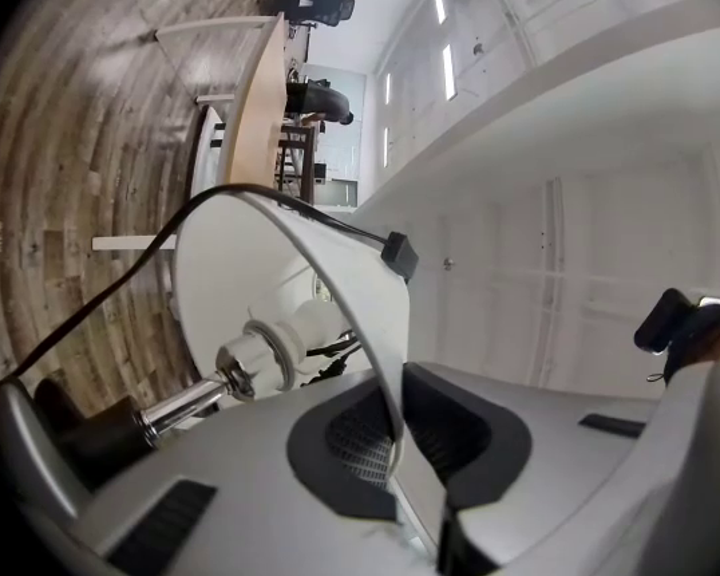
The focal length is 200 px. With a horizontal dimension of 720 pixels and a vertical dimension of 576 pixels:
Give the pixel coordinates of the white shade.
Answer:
(277,315)

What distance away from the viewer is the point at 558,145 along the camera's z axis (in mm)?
956

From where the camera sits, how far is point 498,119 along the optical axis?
3.133 ft

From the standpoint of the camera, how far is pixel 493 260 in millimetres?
2563

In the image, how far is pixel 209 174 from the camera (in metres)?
1.47

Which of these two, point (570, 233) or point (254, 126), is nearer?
point (254, 126)

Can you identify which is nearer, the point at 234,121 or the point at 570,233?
the point at 234,121

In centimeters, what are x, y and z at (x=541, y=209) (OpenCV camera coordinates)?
(205.2, -86.4, 164.9)

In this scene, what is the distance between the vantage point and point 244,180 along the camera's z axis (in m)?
0.71

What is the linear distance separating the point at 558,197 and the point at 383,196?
8.584 feet

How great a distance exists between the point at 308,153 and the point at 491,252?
272.3 centimetres

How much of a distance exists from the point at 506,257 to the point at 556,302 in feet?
2.99

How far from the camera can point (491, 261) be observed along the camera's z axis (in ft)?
8.51

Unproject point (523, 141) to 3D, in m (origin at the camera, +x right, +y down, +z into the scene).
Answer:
(1.337, -1.210, 1.085)

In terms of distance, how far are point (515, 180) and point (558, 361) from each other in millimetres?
2190

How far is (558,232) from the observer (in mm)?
1495

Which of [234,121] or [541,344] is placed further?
[541,344]

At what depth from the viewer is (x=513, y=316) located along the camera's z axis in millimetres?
2283
